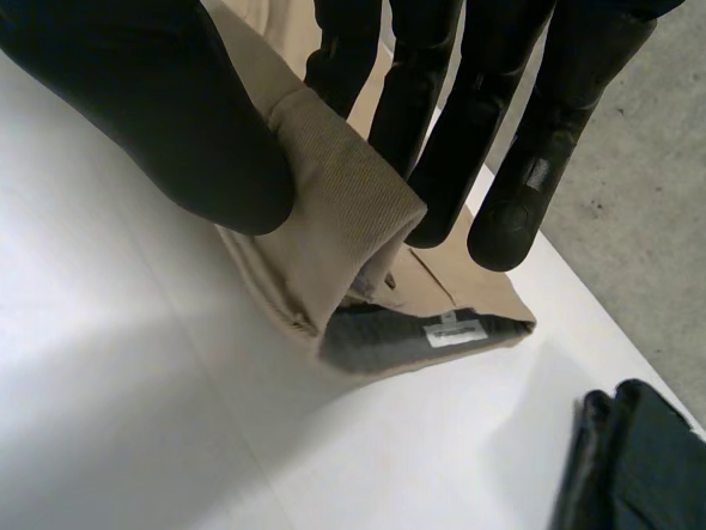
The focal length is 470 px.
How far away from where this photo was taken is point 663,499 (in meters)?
0.288

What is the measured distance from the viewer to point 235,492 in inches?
7.56

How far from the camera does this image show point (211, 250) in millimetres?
262

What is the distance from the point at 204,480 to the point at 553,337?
0.375 metres

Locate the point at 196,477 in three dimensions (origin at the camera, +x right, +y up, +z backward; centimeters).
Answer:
(-6.2, -8.4, -18.7)

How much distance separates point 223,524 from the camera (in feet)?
0.598

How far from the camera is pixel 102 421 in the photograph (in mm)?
179

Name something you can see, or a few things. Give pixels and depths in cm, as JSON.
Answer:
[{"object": "label", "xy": [451, 331], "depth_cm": 35.3}]

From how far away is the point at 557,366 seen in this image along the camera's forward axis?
0.426 metres

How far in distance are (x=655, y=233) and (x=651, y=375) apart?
17.3cm

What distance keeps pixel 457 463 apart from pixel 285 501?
117 mm

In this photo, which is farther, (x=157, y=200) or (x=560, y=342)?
(x=560, y=342)

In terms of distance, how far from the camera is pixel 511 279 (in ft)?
1.585

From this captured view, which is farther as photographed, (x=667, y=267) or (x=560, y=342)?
(x=667, y=267)

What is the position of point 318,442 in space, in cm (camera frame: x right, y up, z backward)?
(-1.7, -8.6, -22.9)

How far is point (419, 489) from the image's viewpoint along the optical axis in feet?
0.813

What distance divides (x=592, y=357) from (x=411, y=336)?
0.911 feet

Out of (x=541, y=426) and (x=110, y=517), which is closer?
(x=110, y=517)
